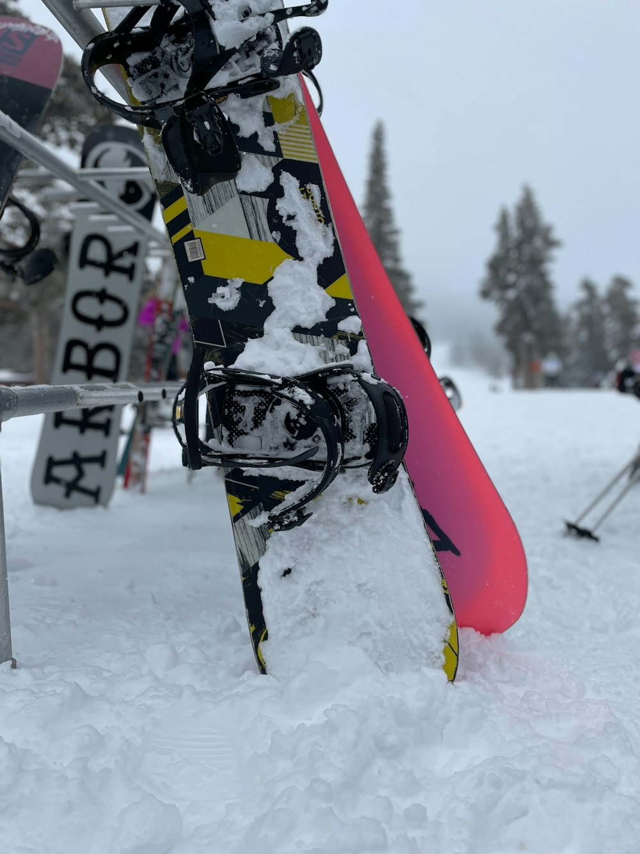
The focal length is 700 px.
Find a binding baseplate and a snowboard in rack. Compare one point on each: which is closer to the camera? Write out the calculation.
Binding baseplate: at (294, 427), depth ≈ 103.3 cm
Snowboard in rack: at (434, 435), depth ≈ 118.4 cm
Comparison: 103.3 < 118.4
Answer: binding baseplate
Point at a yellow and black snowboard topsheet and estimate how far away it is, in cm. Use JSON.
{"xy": [246, 335], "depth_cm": 104.7}
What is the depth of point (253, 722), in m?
0.889
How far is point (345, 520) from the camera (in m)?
1.032
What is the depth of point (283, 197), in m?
1.064
